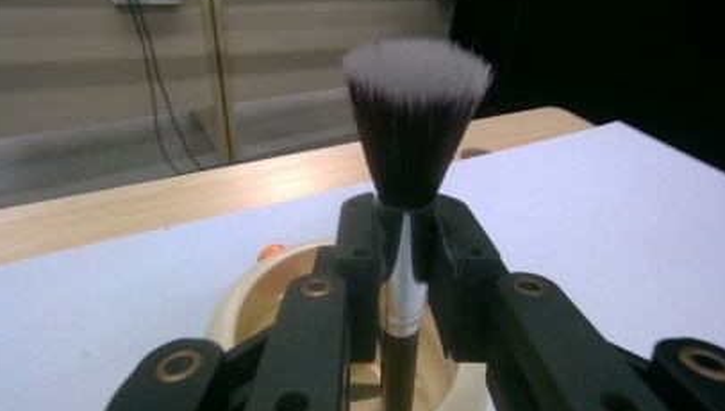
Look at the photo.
Depth of the makeup brush at (x=411, y=129) from the viewer, in cm? Just the number.
Answer: 7.6
Which one is deeper in the image, the holder at (x=245, y=304) or pixel (x=172, y=129)?
Answer: pixel (x=172, y=129)
distance from camera to pixel (x=331, y=218), in cm? Just the number.
Answer: 32.4
how far away is pixel (x=81, y=397) from the camera in this shot
I need it in cm. Just the number.
Answer: 19.8
